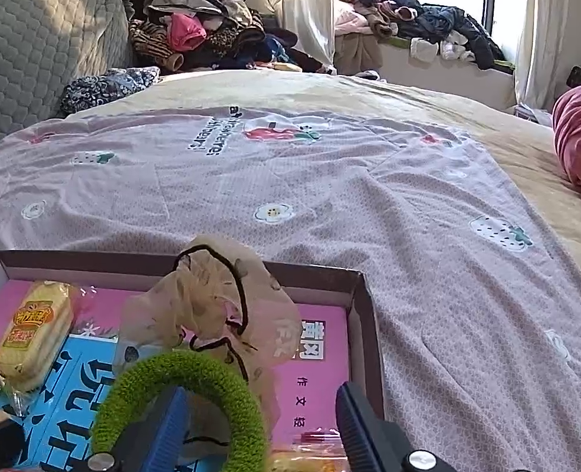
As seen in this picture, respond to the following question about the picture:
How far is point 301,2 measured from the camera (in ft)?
6.233

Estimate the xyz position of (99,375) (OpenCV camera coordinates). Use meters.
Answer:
(-0.114, 0.080, 0.182)

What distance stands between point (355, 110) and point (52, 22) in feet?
3.203

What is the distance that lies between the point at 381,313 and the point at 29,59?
1.107 meters

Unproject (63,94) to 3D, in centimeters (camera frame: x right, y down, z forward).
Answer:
(-68.1, -47.6, 90.9)

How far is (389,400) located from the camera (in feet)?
0.586

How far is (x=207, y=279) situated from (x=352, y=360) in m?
0.103

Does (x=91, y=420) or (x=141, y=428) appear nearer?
(x=141, y=428)

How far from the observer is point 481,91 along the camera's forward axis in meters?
2.260

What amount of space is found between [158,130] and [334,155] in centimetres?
29.0

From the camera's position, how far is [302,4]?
1.906 meters

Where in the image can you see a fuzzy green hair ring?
[182,445]

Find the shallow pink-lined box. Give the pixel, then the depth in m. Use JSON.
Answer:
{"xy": [365, 333], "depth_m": 0.200}

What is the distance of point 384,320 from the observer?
0.744 ft

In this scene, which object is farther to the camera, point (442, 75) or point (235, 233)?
point (442, 75)

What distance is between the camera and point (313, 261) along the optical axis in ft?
0.895

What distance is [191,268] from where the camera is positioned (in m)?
0.156

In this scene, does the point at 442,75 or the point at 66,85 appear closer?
the point at 66,85

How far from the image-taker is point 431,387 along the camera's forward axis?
0.616 feet
